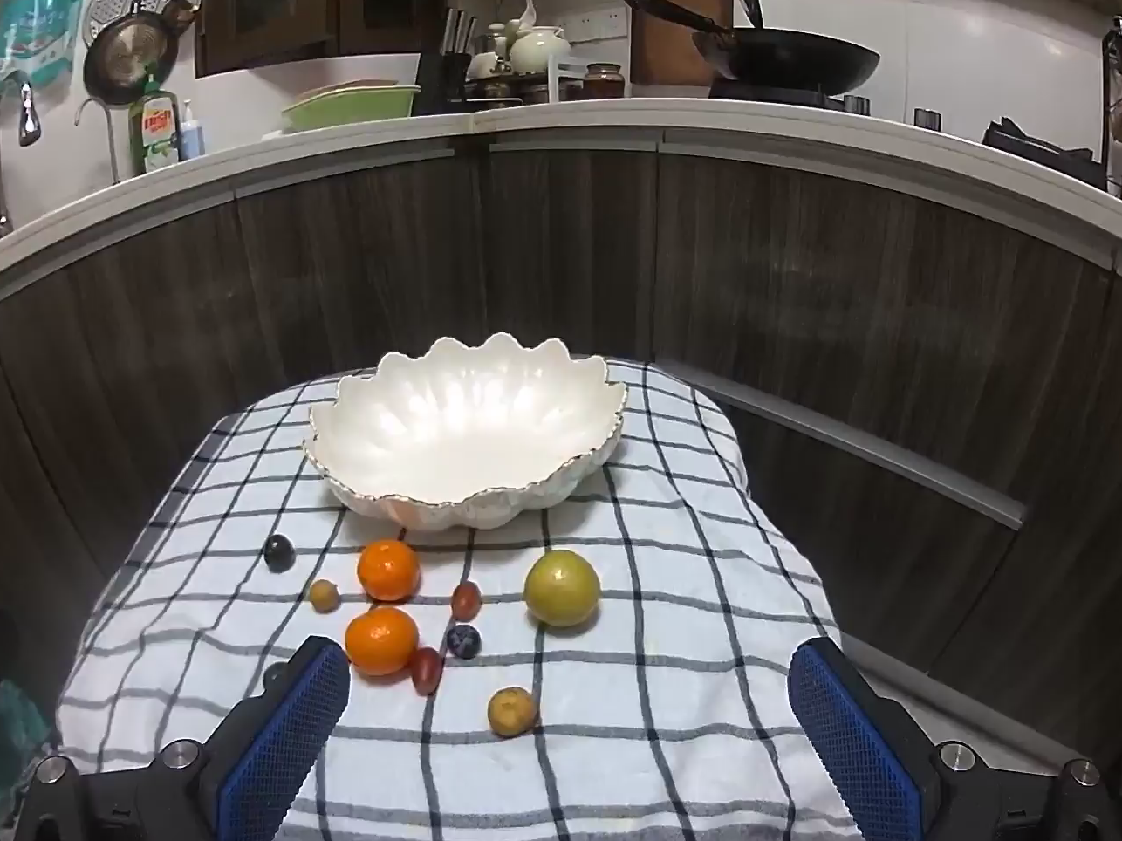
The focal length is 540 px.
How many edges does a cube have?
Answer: Twelve
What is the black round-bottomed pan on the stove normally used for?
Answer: Stir-frying food
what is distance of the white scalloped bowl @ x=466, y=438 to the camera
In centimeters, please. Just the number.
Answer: 51.9
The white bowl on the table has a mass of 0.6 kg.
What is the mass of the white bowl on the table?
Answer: 0.6 kg
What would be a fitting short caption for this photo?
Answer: Assorted fruit beside an empty bowl in a kitchen
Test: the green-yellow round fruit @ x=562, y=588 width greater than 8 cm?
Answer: No
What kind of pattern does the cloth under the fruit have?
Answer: It has a grid of dark crossing lines on a white background.
